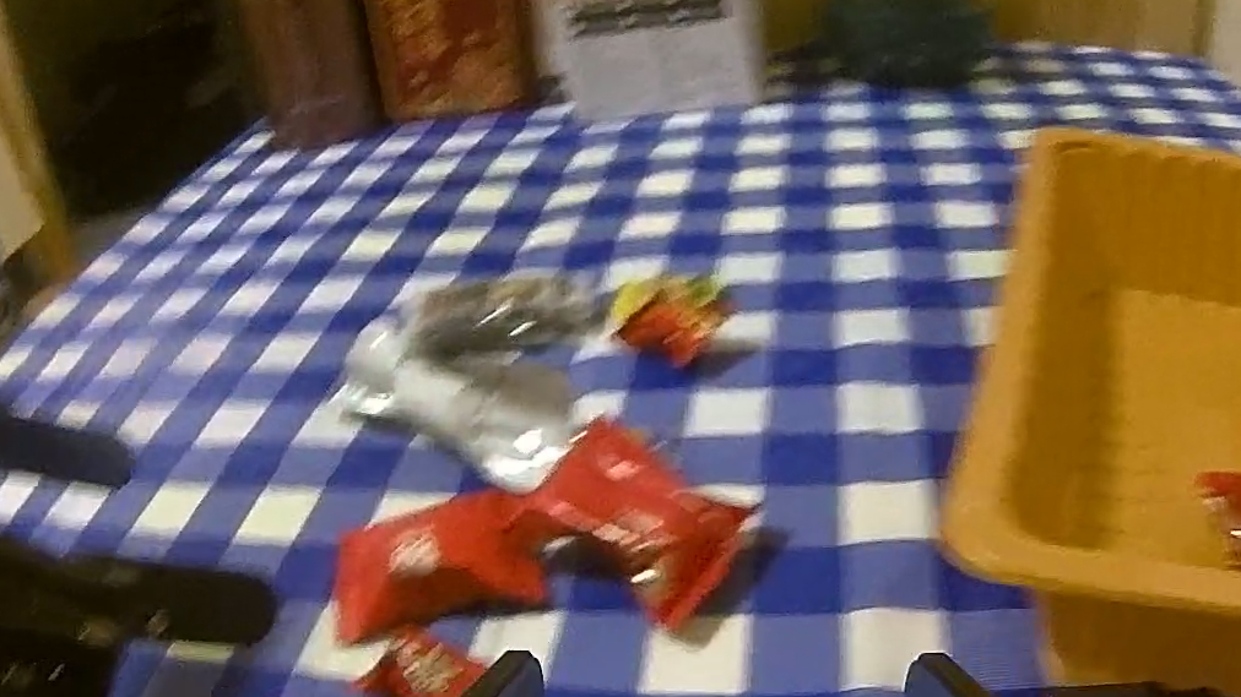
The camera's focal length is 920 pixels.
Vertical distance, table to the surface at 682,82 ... 0.9 in
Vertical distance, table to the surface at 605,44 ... 2.1 in
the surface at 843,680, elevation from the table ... 0.0 in
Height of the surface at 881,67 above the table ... 0.7 in
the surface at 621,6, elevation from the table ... 3.2 in
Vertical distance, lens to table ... 7.9 in
